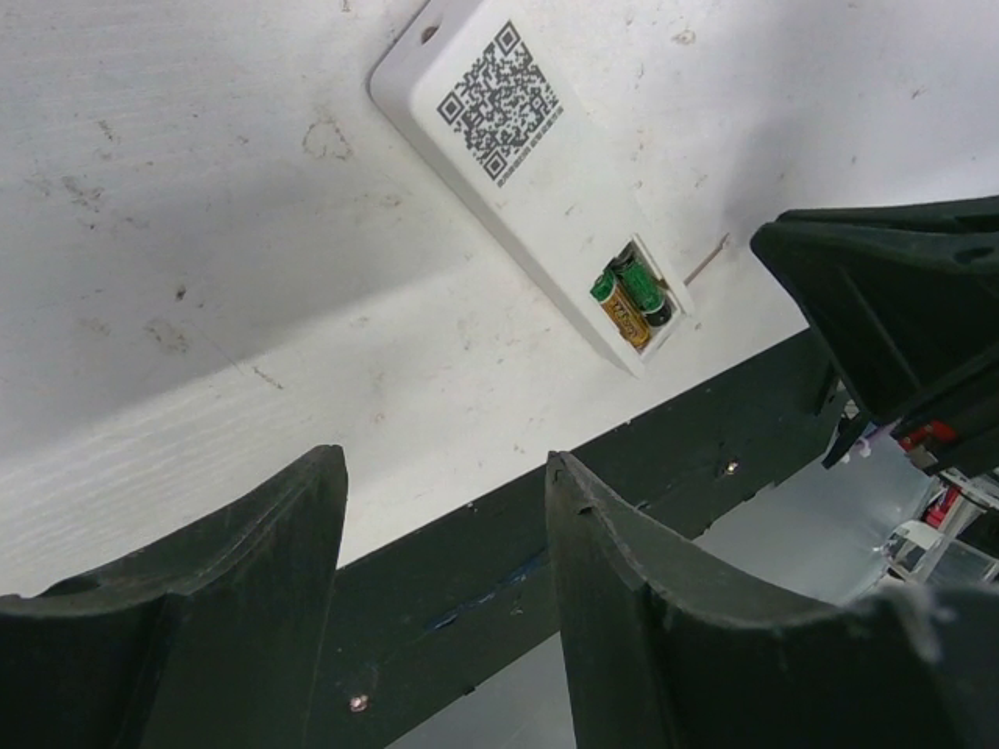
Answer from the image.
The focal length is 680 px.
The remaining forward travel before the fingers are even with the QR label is 7 cm.
